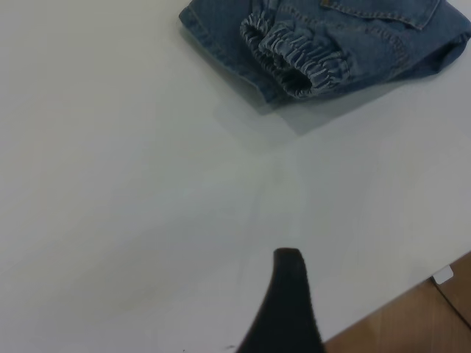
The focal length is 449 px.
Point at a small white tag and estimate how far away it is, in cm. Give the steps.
Position in the image: (442, 275)
Endpoints: (434, 281), (451, 270)
Size in the image = sqrt((451 - 434)^2 + (281 - 270)^2) = 20 px
Actual size ≈ 2.1 cm
Depth = focal length * actual size / size in the image = 449 * 2.1 / 20 = 47.1 cm
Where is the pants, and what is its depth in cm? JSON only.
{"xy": [331, 37], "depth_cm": 46.1}
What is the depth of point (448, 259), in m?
0.458
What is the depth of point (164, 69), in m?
0.521
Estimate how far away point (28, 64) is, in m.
0.513
